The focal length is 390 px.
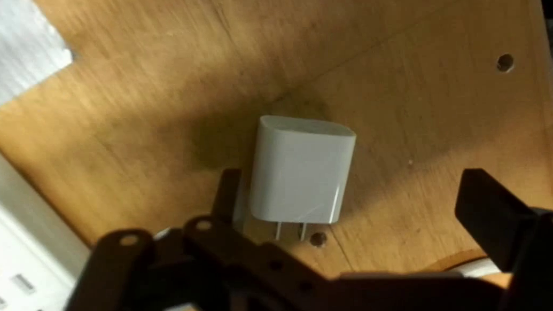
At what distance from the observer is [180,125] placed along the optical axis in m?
0.184

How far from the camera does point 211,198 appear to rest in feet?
0.650

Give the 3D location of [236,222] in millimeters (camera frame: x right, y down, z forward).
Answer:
(-14, 23, 136)

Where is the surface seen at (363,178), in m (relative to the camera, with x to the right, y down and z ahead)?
(0.047, 0.013, 0.210)

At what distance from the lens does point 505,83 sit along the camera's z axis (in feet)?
0.677

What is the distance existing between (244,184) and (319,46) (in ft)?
0.249

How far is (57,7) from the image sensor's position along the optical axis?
0.161m

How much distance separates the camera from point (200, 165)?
19.2cm

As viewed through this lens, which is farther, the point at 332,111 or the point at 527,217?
the point at 332,111

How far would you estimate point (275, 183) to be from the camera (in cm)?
16.2

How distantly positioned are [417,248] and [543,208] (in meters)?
0.085

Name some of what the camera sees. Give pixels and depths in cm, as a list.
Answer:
- adapter (302, 171): 16.2 cm

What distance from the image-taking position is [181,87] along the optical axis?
0.587 ft

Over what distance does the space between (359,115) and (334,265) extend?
0.089m

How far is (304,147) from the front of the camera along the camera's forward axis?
0.523ft

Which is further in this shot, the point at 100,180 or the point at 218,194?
the point at 100,180

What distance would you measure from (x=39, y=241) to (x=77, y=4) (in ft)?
0.319

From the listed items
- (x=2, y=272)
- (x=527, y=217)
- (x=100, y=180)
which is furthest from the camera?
(x=100, y=180)
